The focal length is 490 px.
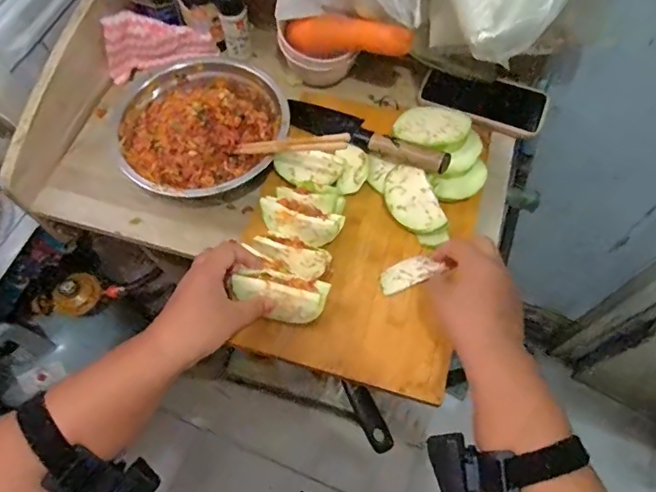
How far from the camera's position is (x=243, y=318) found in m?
0.47

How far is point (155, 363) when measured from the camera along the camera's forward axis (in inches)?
16.40

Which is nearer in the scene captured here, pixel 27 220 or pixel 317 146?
pixel 317 146

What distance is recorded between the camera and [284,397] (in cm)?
144.5

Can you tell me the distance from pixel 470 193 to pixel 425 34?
0.649 feet

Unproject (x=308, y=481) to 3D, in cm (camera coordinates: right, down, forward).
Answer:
(-5.5, 67.6, 139.9)

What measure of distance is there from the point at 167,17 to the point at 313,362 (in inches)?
20.61

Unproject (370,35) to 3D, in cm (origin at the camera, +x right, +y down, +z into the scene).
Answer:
(5.2, -25.6, 59.3)

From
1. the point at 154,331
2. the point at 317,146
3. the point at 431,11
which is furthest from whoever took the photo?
the point at 431,11

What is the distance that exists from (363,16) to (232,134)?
21.3 centimetres

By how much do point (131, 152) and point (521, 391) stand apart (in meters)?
0.49

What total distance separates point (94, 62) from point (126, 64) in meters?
0.04

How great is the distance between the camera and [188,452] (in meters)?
1.40

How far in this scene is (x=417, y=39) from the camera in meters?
0.58

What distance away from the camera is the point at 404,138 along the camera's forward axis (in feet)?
1.91

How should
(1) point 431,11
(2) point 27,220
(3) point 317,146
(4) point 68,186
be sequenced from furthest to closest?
(2) point 27,220 > (4) point 68,186 > (1) point 431,11 > (3) point 317,146

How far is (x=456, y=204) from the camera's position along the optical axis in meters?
0.58

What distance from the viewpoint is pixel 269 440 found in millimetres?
1436

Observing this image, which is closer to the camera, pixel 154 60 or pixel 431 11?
pixel 431 11

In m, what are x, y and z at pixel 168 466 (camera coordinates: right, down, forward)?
(-0.454, 0.627, 1.388)

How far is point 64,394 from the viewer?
0.38 meters

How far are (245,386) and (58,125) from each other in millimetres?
1000

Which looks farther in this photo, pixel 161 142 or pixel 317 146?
pixel 161 142
